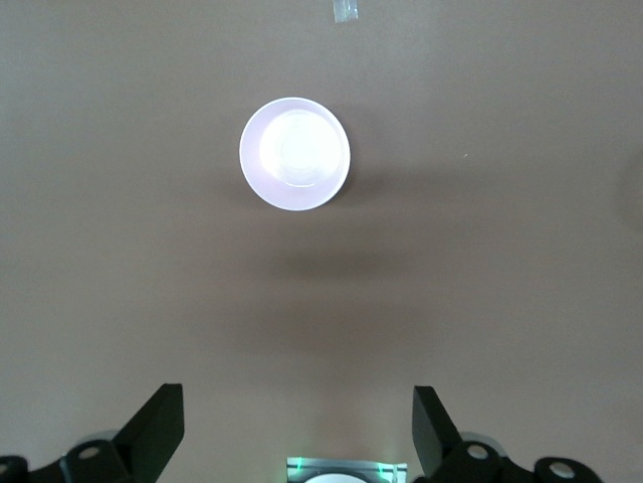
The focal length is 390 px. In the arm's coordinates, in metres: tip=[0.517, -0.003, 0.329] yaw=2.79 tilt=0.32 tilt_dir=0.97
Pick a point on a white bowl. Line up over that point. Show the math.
White bowl: at (293, 146)
Going straight down, the gripper lands at: (337, 192)
Error right in the image ≈ -0.051 m
Error up in the image ≈ 0.054 m
Image right, in the arm's axes = (cos(yaw), sin(yaw)) = (cos(2.79), sin(2.79)) = (-0.939, 0.344)
Image up, in the arm's axes = (-sin(yaw), cos(yaw)) = (-0.344, -0.939)
Move = error right × image right + error up × image up = -0.051 × (-0.939, 0.344) + 0.054 × (-0.344, -0.939) = (0.029, -0.068) m
Goal = tip + move = (0.517, -0.003) + (0.029, -0.068) = (0.546, -0.071) m
Distance to move = √(0.029² + (-0.068)²) = 0.074 m
Lined up to begin with (within 0.02 m)? 0.074 ≥ 0.02, so no
